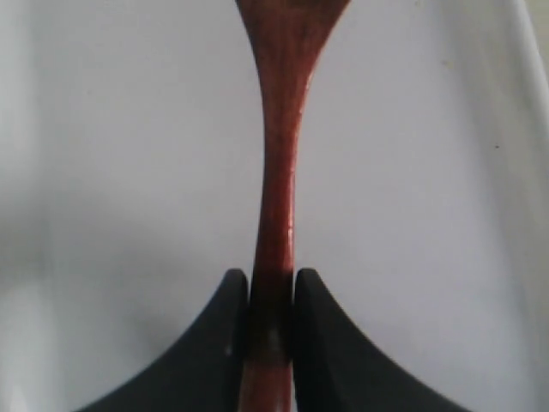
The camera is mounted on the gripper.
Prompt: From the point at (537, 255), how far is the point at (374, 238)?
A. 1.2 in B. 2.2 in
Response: B

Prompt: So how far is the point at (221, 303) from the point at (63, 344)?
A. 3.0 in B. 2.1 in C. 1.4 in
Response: A

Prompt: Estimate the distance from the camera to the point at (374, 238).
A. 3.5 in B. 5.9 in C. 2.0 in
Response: B

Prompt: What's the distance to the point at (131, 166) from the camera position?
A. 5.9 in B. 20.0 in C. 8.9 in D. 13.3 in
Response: A

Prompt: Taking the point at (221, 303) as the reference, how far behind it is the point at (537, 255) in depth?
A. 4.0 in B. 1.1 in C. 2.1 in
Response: C

